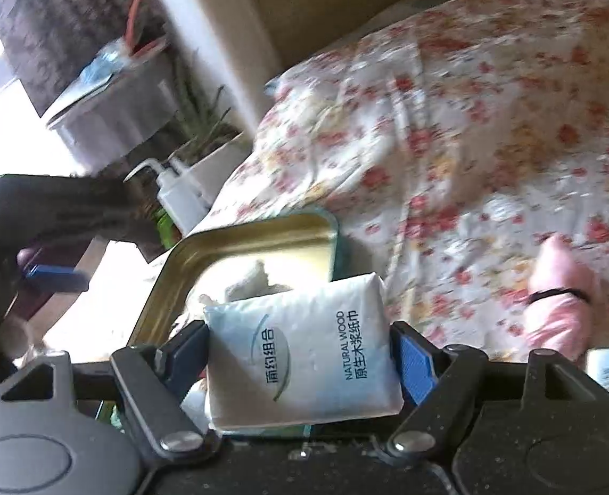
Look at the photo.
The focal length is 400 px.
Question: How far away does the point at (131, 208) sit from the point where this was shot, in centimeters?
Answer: 17.9

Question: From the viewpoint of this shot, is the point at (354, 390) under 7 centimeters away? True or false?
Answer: False

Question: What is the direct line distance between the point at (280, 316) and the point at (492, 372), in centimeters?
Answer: 6.8

